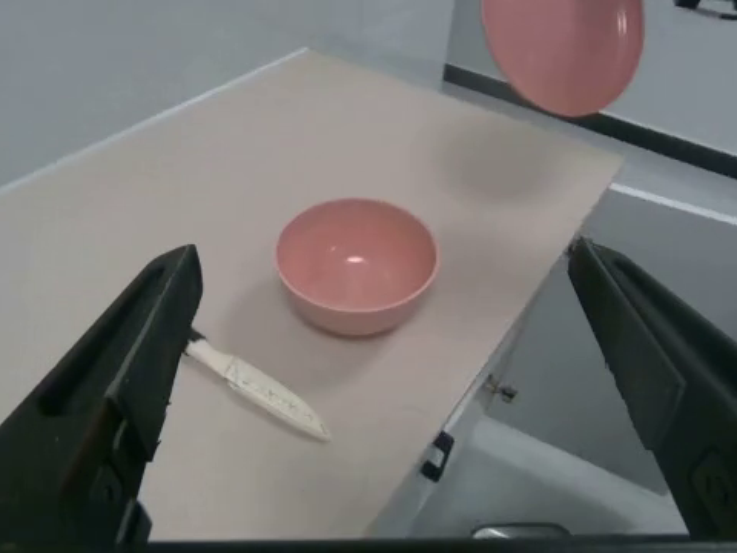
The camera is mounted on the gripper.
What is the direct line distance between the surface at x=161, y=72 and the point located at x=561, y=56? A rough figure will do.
0.55 m

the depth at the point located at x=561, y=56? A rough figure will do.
0.43 m

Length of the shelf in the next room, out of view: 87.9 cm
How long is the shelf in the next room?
87.9 cm

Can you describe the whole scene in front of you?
A light beige tabletop holds a round pink bowl, with a whitish knife-shaped utensil lying near it. Another pink, rounded object appears at the top right, cut off by the edge of the picture. My dark gripper fingers reach in from the left and right, and grey and white surfaces surround the table.

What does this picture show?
A pink bowl and a pale knife-like utensil rest on a light beige tabletop between two dark gripper fingers, with another pink object at the top right.

